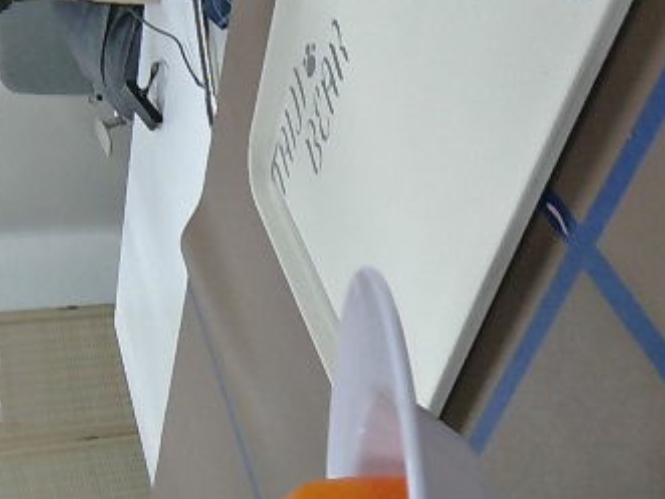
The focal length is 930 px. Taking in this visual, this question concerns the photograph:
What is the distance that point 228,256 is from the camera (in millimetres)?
711

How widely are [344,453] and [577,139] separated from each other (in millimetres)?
132

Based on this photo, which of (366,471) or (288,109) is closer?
(366,471)

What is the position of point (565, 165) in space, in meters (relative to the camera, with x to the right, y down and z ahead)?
(0.082, -0.029, 0.325)

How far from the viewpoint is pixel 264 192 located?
605 millimetres

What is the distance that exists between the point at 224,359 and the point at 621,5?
0.515 metres

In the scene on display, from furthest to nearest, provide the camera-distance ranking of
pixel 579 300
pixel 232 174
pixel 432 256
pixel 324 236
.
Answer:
pixel 232 174 → pixel 324 236 → pixel 432 256 → pixel 579 300

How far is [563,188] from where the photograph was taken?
327 millimetres

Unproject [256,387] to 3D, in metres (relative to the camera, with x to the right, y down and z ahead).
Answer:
(-0.055, 0.099, 0.667)

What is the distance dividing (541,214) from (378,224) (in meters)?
0.134

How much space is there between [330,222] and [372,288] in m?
0.275

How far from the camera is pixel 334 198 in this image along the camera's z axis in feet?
1.674

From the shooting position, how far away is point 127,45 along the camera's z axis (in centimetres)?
148.5

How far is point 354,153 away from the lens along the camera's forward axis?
482 mm

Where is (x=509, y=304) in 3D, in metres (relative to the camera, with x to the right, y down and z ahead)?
(0.069, 0.022, 0.361)

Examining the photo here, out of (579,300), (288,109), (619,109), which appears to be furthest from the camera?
(288,109)

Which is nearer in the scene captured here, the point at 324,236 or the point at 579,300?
the point at 579,300

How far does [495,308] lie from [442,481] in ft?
0.655

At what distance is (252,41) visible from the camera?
0.631 meters

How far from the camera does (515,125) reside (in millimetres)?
347

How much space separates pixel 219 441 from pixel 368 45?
0.412 metres

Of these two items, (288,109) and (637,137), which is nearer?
(637,137)

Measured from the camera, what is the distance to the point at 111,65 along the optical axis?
4.957ft
